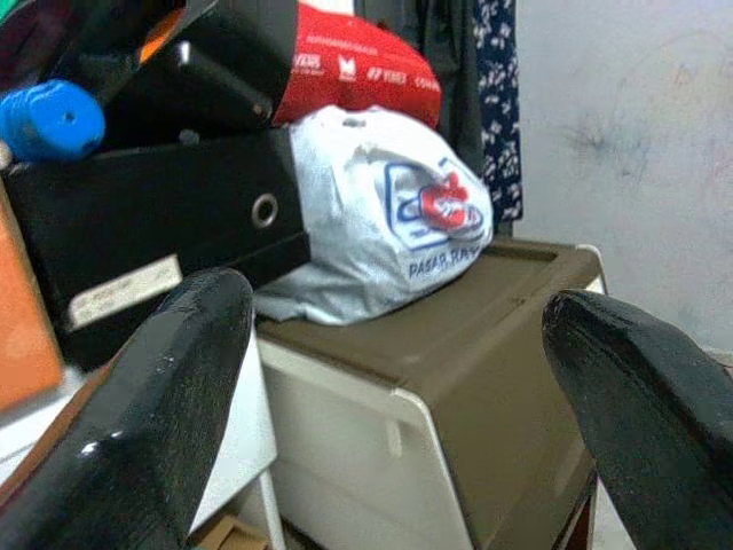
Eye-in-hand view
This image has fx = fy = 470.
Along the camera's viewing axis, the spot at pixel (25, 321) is 0.253 metres out.
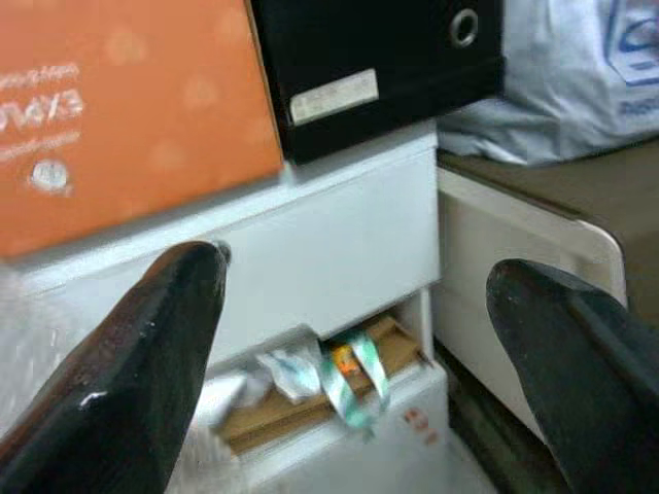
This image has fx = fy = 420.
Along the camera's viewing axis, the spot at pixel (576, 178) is 0.347 metres out.
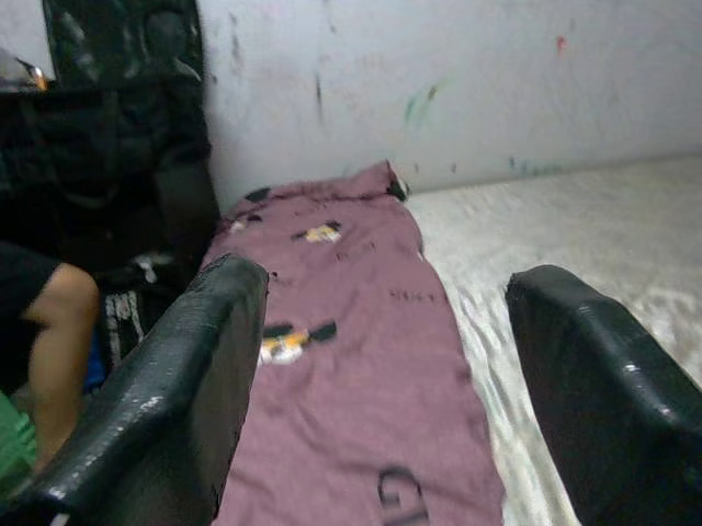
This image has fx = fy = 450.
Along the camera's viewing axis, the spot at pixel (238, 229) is 1.216 metres out.
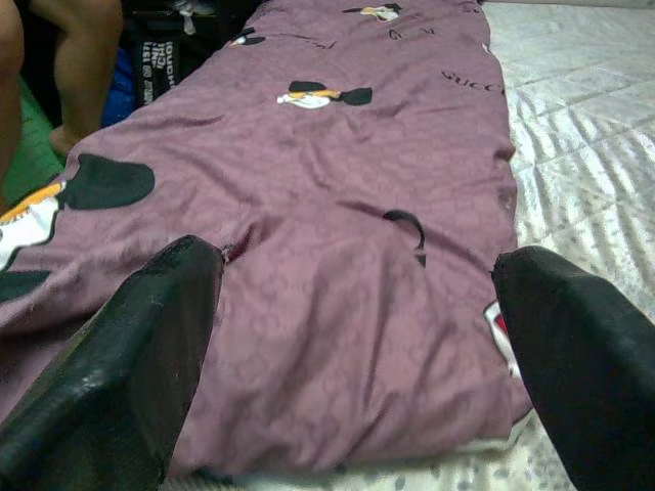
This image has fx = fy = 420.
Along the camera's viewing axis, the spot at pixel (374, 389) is 0.219 metres out.
